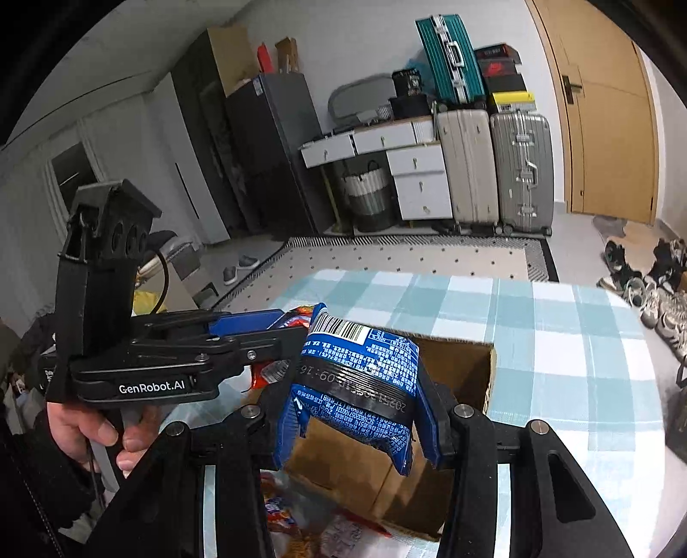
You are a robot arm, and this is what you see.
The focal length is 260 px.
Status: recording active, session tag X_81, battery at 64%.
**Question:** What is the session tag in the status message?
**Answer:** X_81

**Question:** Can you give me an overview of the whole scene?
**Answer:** In a room, two black grippers are working over a table covered with a blue and white checked cloth, and one holds a blue package above an open cardboard box. A person's hand grips the device on the left. Behind the table are a patterned rug, a white desk with drawers, stacked suitcases, a wooden door and a group of shoes on the floor.

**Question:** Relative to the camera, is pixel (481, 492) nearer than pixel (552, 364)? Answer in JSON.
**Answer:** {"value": true}

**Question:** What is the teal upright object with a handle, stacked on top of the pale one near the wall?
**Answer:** A suitcase

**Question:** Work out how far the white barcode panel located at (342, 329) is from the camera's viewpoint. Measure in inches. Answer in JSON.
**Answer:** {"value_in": 4.2}

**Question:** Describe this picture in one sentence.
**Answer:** A gripper holds a blue plastic package above an open cardboard box on a table with a checked cloth, while another hand-held gripper reaches in from the left.

